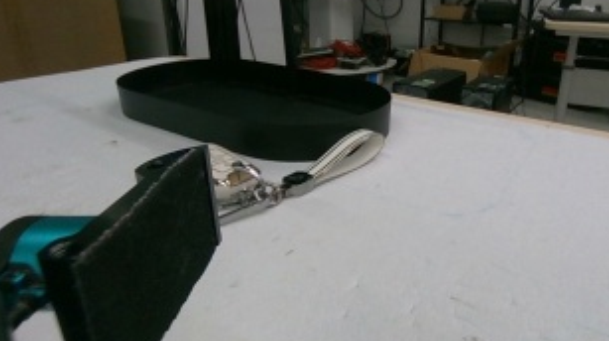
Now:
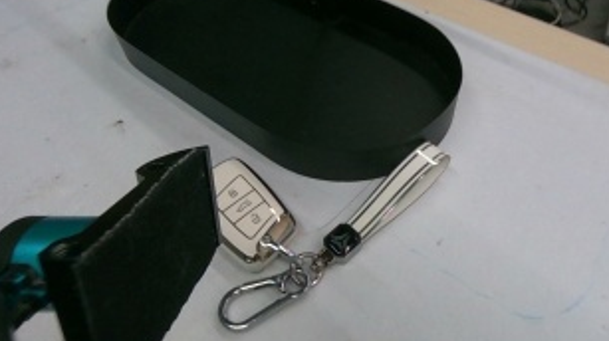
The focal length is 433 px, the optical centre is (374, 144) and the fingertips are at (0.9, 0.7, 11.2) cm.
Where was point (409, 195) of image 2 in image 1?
[352, 158]
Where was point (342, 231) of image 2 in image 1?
[298, 174]
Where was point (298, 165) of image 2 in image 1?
[263, 153]
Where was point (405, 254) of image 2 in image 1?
[349, 191]
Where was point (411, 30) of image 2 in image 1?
[353, 92]
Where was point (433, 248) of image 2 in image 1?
[373, 188]
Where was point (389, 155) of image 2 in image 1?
[334, 137]
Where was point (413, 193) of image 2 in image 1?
[355, 159]
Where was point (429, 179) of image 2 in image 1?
[368, 153]
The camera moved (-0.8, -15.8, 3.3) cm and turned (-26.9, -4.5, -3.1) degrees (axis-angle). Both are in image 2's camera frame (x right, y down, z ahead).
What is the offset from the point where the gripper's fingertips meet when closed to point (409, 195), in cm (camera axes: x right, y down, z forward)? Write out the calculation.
In image 1: (352, 158)
Lens distortion: small
With the camera's turn undone = (352, 158) rotated by (26.9, 4.5, 3.1) degrees = (391, -59)
Disparity in y = -59 - 195 = -254 px
Pixels from centre = -59 - 144 = -203 px
Depth = (focal length * move down - pixels from centre * move ahead) / disparity = (433 * (-15.8) - (-203) * 3.3) / (-254) = (-6841.4 - (-669.9)) / (-254) = -6171.5 / (-254) = 24.3 cm
Right of the camera = (x - centre x) * depth / focal length = (409 - 374) * 24.3 / 433 = 2.0 cm
Down from the camera = (y - centre y) * depth / focal length = (195 - 144) * 24.3 / 433 = 2.9 cm
From the fingertips = (right, down, depth) - fingertips = (2.0, 2.9, 24.3) - (0.9, 0.7, 11.2) = (1.1, 2.2, 13.1) cm
Between the fingers? no
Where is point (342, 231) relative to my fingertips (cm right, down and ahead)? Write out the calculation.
In image 1: (298, 174)
Lens distortion: small
With the camera's turn undone = (298, 174) rotated by (26.9, 4.5, 3.1) degrees = (333, -42)
Disparity in y = -42 - 231 = -273 px
Pixels from centre = -42 - 144 = -186 px
Depth = (focal length * move down - pixels from centre * move ahead) / disparity = (433 * (-15.8) - (-186) * 3.3) / (-273) = (-6841.4 - (-613.8)) / (-273) = -6227.6 / (-273) = 22.8 cm
Right of the camera = (x - centre x) * depth / focal length = (342 - 374) * 22.8 / 433 = -1.7 cm
Down from the camera = (y - centre y) * depth / focal length = (231 - 144) * 22.8 / 433 = 4.6 cm
From the fingertips = (right, down, depth) - fingertips = (-1.7, 4.6, 22.8) - (0.9, 0.7, 11.2) = (-2.6, 3.9, 11.6) cm
Between the fingers? no
